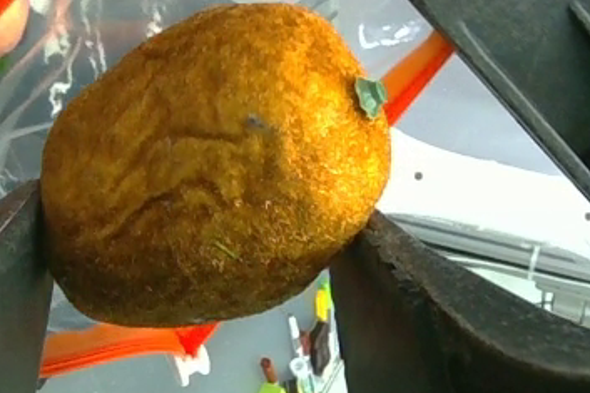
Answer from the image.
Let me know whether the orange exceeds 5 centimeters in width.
Yes

